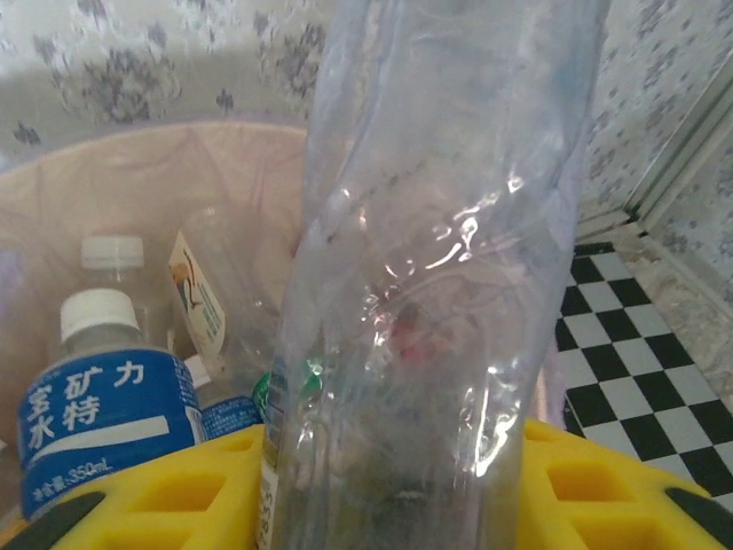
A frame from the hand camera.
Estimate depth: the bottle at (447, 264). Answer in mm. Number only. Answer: 65
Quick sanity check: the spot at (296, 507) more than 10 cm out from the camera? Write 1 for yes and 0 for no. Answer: 0
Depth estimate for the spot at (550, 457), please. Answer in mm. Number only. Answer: 71
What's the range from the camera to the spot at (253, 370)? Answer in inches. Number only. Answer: 8.7
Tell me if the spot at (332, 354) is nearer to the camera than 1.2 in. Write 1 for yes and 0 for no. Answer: 0
